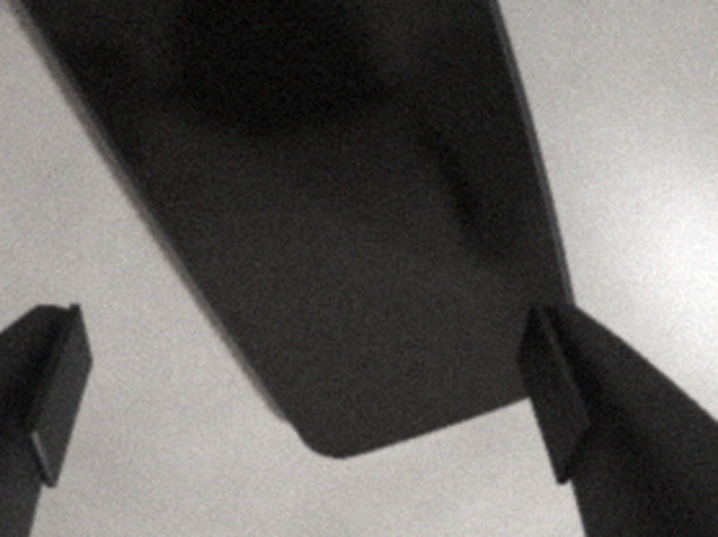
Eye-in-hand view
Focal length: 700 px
Answer this for the image: the spot at (654, 251) closer to the camera than the phone located at (306, 81)?
[A] Yes [B] No

[B] No

how far apart the spot at (448, 391) and the phone located at (306, 81)
[A] 3.6 cm [B] 7.9 cm

[B] 7.9 cm

the depth at the spot at (89, 468)?
[A] 53.8 cm [B] 36.7 cm [C] 17.0 cm [D] 25.0 cm

[C] 17.0 cm

Judge whether the spot at (435, 512) lies more than 11 cm away from the camera.
[A] No [B] Yes

[B] Yes

